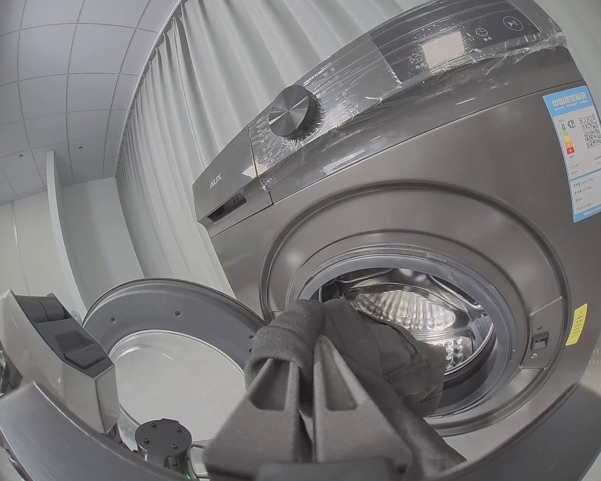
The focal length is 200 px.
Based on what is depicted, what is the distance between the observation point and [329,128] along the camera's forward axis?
6.74 inches

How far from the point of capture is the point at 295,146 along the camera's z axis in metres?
0.198

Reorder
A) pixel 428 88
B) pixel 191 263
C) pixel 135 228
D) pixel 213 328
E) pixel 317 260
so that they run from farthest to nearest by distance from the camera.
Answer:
pixel 135 228
pixel 191 263
pixel 213 328
pixel 317 260
pixel 428 88

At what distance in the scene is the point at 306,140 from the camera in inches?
7.44

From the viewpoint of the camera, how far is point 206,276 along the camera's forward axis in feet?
4.861

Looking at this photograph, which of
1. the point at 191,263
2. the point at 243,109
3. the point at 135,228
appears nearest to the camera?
the point at 243,109

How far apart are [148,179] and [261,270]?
230.2 cm

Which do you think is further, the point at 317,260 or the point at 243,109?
the point at 243,109

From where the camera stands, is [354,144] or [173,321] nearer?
[354,144]

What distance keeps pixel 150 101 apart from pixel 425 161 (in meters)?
2.477

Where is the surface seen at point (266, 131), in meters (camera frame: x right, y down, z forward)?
(-0.043, -0.136, 0.222)

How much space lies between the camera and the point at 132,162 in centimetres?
210.4

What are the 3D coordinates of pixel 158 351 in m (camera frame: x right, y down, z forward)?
(-0.242, 0.193, 0.267)

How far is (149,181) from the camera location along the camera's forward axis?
179.8cm

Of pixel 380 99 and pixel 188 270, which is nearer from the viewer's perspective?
pixel 380 99

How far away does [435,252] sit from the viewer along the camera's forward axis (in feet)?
0.557

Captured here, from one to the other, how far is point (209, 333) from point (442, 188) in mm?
368

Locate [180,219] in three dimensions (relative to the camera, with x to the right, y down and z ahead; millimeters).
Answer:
(-1015, -167, 1505)

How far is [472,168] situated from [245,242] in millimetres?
305

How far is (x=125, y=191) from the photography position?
2702 millimetres

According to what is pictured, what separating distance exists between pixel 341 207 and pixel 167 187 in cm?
184.2

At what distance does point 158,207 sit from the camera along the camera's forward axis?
5.805 ft

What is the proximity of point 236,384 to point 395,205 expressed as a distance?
0.391m
